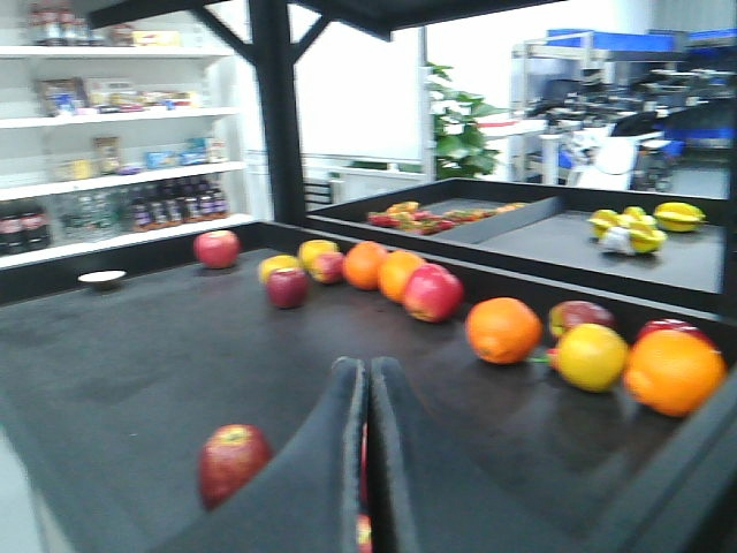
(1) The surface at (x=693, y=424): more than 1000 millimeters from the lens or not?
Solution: nope
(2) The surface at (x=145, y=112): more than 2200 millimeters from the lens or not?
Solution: yep
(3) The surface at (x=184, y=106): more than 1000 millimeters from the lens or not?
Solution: yep
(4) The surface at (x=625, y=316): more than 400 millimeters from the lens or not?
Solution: yep
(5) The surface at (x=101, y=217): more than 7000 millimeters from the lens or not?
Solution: nope
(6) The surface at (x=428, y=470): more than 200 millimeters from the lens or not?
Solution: nope
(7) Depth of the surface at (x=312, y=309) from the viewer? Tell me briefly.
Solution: Its depth is about 1041 millimeters.
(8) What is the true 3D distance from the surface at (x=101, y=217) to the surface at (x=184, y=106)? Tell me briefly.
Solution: roughly 712 millimeters
